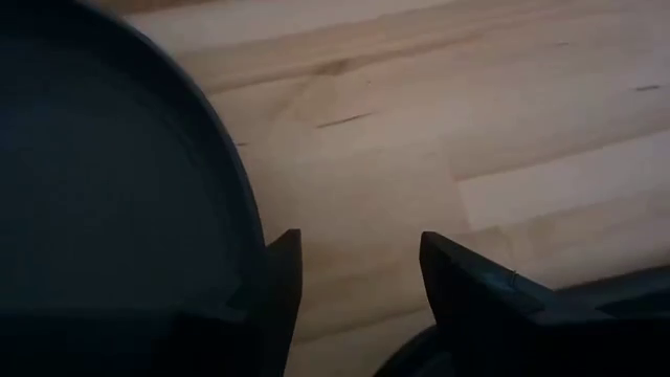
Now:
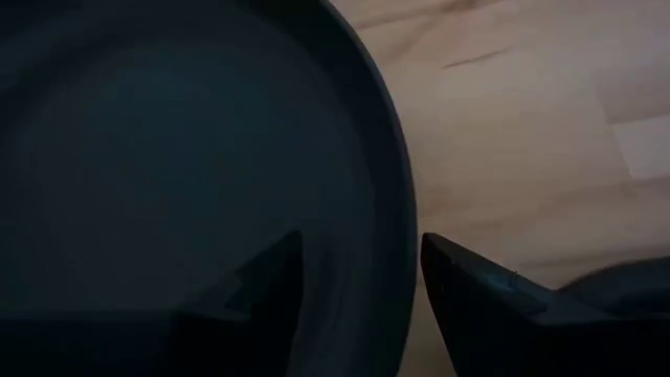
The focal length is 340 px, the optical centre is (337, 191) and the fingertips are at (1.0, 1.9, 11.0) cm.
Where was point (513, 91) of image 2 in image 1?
[378, 151]
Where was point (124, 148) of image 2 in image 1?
out of view
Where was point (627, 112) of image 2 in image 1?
[469, 170]
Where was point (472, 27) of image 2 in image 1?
[342, 90]
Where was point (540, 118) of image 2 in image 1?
[401, 176]
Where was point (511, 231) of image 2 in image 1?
[381, 283]
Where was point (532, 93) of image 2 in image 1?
[394, 153]
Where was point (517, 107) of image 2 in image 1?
[382, 166]
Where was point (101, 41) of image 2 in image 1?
out of view
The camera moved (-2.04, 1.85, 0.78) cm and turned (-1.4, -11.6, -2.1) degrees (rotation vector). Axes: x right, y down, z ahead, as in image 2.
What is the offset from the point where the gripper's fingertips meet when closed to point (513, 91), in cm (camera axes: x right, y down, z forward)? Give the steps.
In image 1: (378, 151)
Lens distortion: small
Without the rotation = (378, 151) rotated by (1.4, 11.6, 2.1) degrees = (453, 143)
Disparity in x = 453 − 513 = -60 px
Pixels from centre = 453 − 337 = 116 px
Depth = (focal length × move right − pixels from centre × move ahead) ÷ disparity = (340 × (-2.04) − 116 × 0.78) ÷ (-60) = (-693.6 − 90.48) ÷ (-60) = -784.08 ÷ (-60) = 13.1 cm
Right of the camera = (x − centre x) × depth ÷ focal length = (513 − 337) × 13.1 ÷ 340 = 6.8 cm
Down from the camera = (y − centre y) × depth ÷ focal length = (91 − 191) × 13.1 ÷ 340 = -3.9 cm
Offset = (right, down, depth) − fingertips = (6.8, -3.9, 13.1) − (1.0, 1.9, 11.0) = (5.8, -5.8, 2.1) cm
Would closing now pinch that exact spot? no
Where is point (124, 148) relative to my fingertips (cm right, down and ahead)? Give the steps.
In image 1: out of view, so can't triangulate
Depth ≈ 14.2 cm
Right of the camera = (x − centre x) × depth ÷ focal length = (124 − 337) × 14.2 ÷ 340 = -8.9 cm
Down from the camera = (y − centre y) × depth ÷ focal length = (148 − 191) × 14.2 ÷ 340 = -1.8 cm
Offset = (right, down, depth) − fingertips = (-8.9, -1.8, 14.2) − (1.0, 1.9, 11.0) = (-9.9, -3.7, 3.2) cm
Would closing now pinch that exact spot? no
